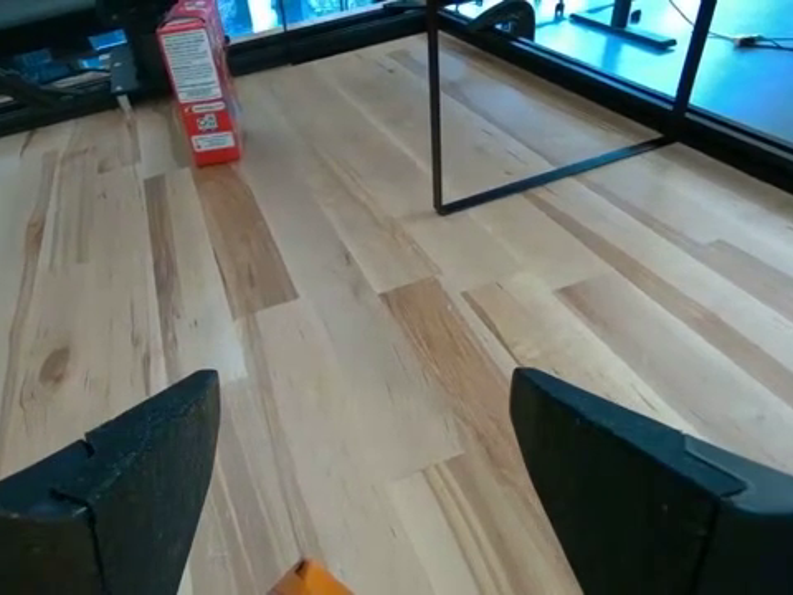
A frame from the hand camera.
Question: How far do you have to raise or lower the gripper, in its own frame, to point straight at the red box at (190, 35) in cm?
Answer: Shift 10.1 cm up to line up.

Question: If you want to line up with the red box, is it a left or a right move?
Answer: I'd say left.

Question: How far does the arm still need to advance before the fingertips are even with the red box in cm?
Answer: 37.2 cm.

